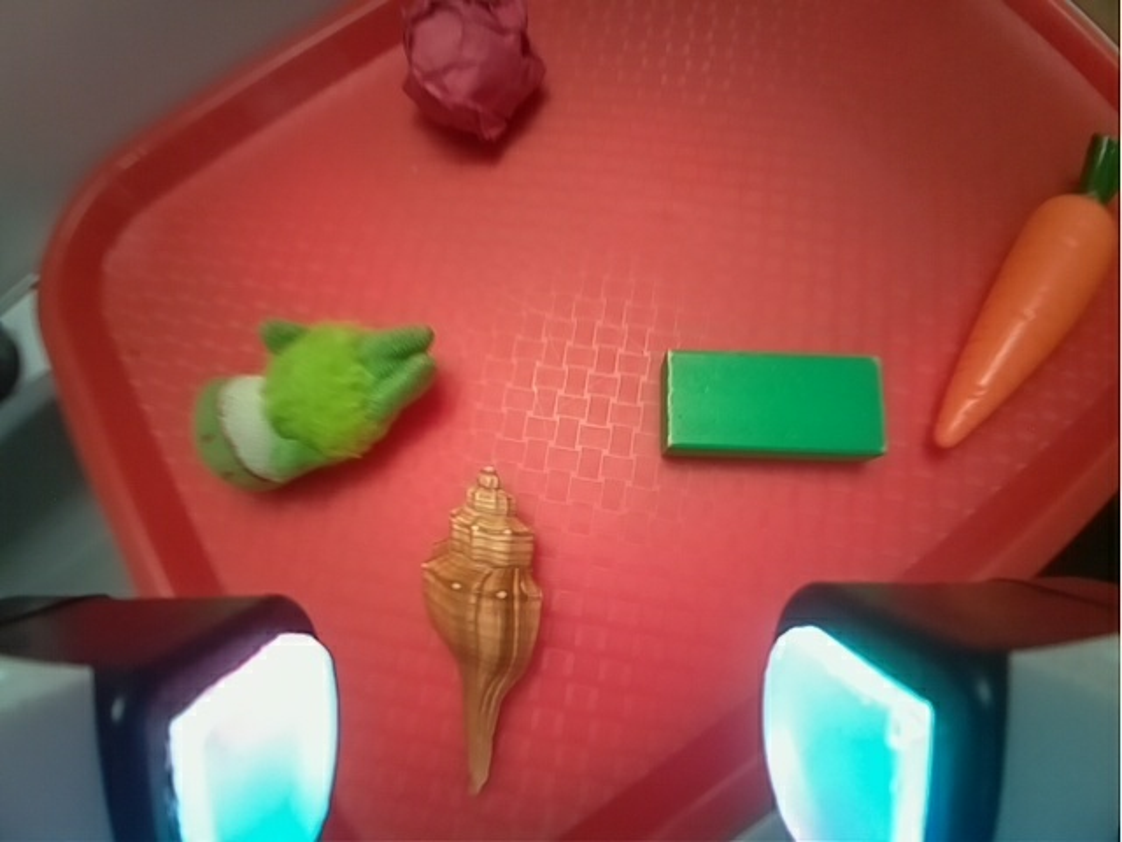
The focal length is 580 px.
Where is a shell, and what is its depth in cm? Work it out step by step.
Pixel: (482, 620)
Edges: (440, 637), (539, 622)
Size in the image = sqrt((539 - 440)^2 + (637 - 622)^2) = 100 px
Physical size ≈ 2.6 cm
Depth = focal length * physical size / size in the image = 580 * 2.6 / 100 = 15.1 cm
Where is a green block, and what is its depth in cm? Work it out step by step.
Pixel: (774, 406)
Edges: (661, 401), (883, 407)
Size in the image = sqrt((883 - 661)^2 + (407 - 401)^2) = 222 px
Physical size ≈ 6.2 cm
Depth = focal length * physical size / size in the image = 580 * 6.2 / 222 = 16.2 cm
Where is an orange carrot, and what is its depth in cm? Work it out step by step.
Pixel: (1028, 314)
Edges: (998, 273), (1075, 322)
Size in the image = sqrt((1075 - 998)^2 + (322 - 273)^2) = 91 px
Physical size ≈ 2.7 cm
Depth = focal length * physical size / size in the image = 580 * 2.7 / 91 = 17.2 cm
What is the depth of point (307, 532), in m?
0.183
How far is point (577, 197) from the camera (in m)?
0.203
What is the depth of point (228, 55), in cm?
22.0
